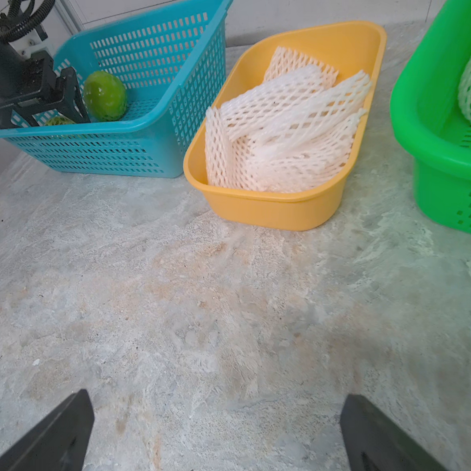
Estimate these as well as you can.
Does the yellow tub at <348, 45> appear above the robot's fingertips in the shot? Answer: Yes.
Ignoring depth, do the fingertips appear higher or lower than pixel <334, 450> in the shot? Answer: In the shot, the fingertips appear higher than pixel <334, 450>.
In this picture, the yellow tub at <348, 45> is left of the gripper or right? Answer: It's right for the yellow tub at <348, 45>.
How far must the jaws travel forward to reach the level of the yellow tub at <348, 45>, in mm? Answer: About 327 mm along the axis.
